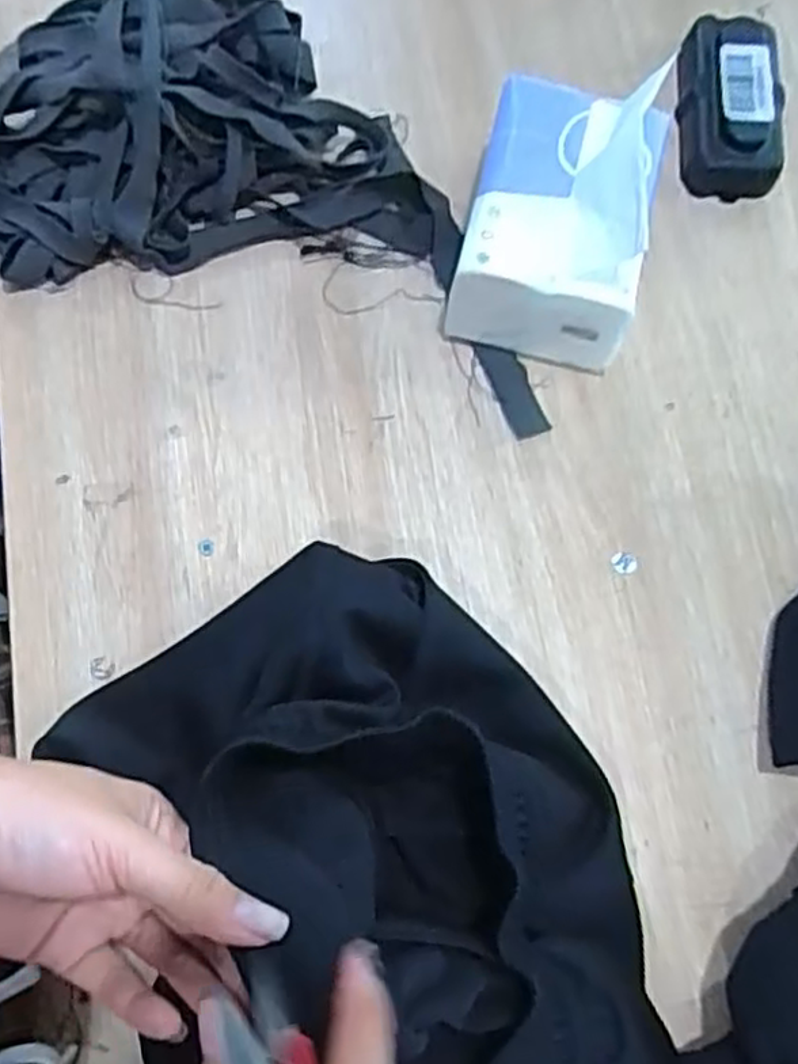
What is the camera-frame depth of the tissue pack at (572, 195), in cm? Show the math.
Edges: (673, 54), (594, 372)
True size across the view ≈ 16.1 cm
Size in pixels = √((673 - 594)² + (372 - 54)²) = 328 px
Focal length ≈ 880 px
Distance = focal length × true size / size in pixels = 880 × 16.1 / 328 = 43.2 cm
